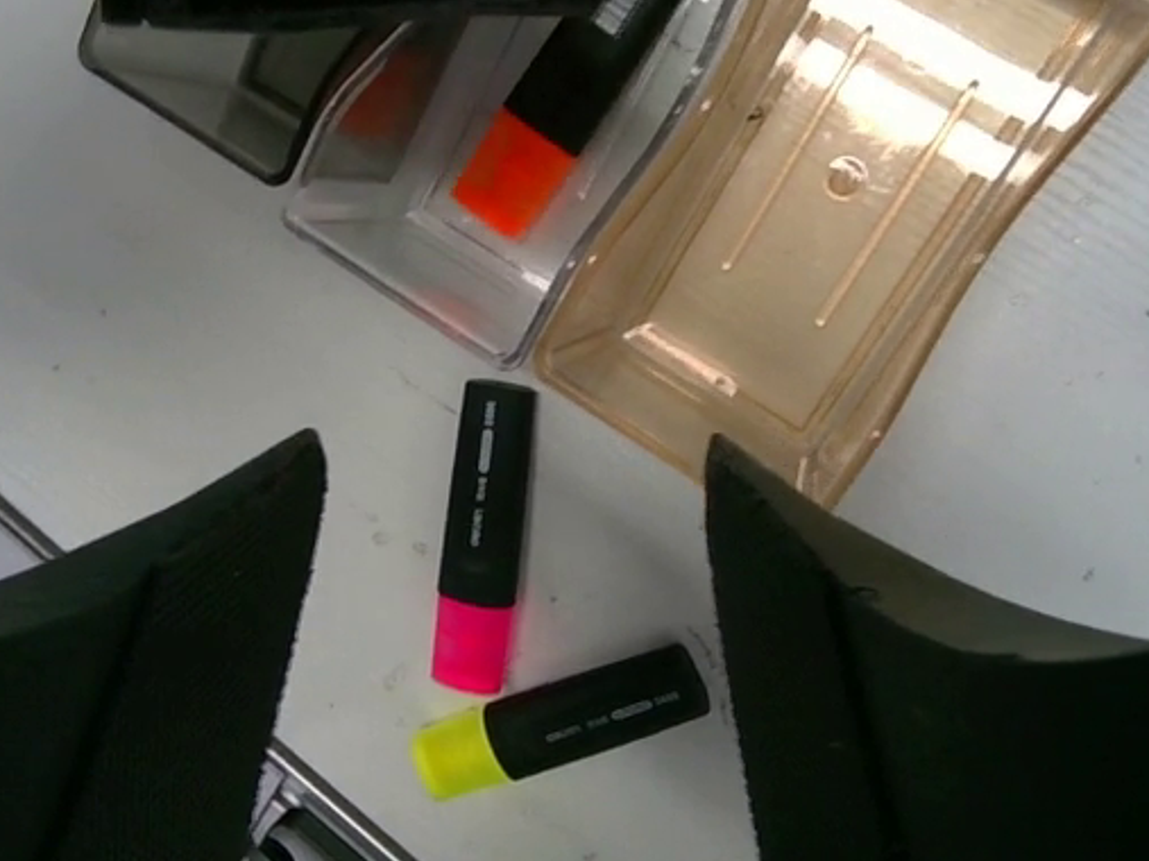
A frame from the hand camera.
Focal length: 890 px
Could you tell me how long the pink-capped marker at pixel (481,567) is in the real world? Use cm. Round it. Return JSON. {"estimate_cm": 11}
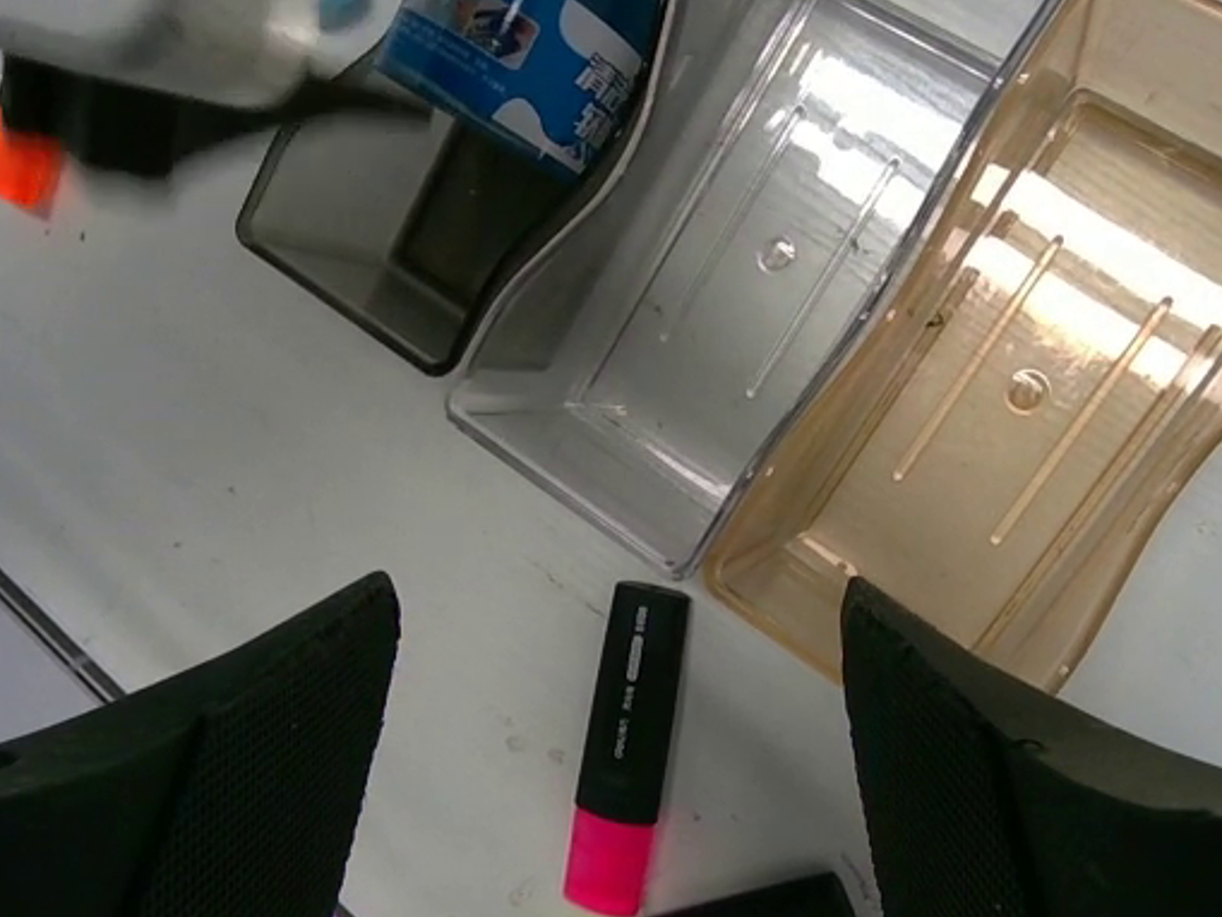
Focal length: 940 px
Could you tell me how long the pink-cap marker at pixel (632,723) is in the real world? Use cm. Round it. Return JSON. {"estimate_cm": 10}
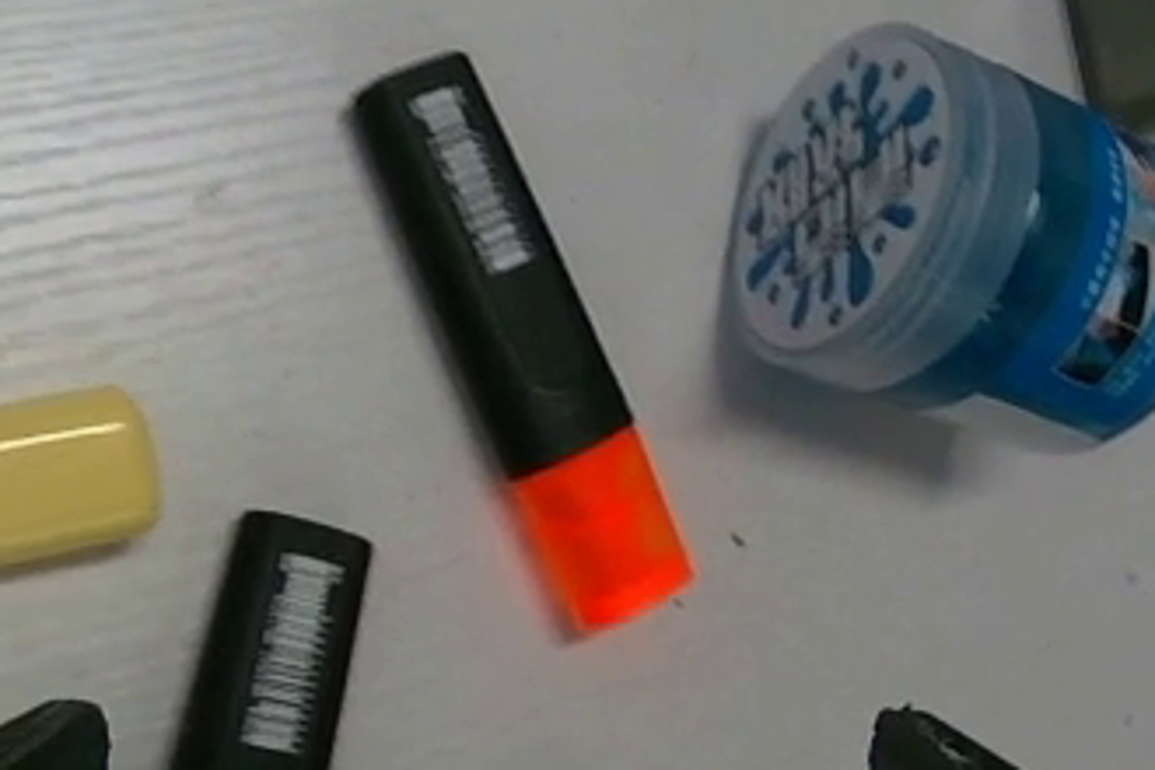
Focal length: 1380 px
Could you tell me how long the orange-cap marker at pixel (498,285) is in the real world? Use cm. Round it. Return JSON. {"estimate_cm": 10}
